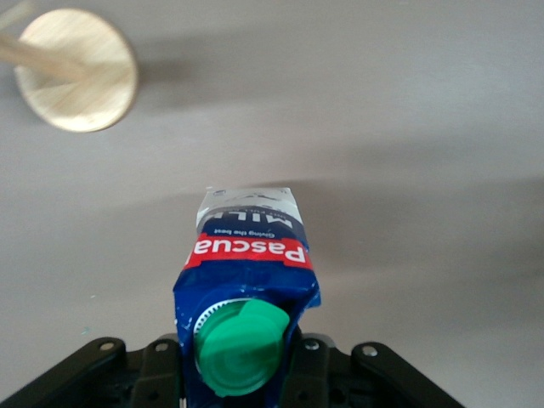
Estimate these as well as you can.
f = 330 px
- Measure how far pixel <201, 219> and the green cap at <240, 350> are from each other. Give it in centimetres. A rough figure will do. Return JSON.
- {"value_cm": 11}
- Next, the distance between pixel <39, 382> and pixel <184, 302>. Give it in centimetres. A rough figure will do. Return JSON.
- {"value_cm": 4}
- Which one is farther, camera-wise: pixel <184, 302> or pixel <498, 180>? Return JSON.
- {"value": "pixel <498, 180>"}
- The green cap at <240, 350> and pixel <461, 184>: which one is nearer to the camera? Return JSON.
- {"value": "green cap at <240, 350>"}
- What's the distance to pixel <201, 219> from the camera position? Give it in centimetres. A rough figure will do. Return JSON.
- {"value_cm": 21}
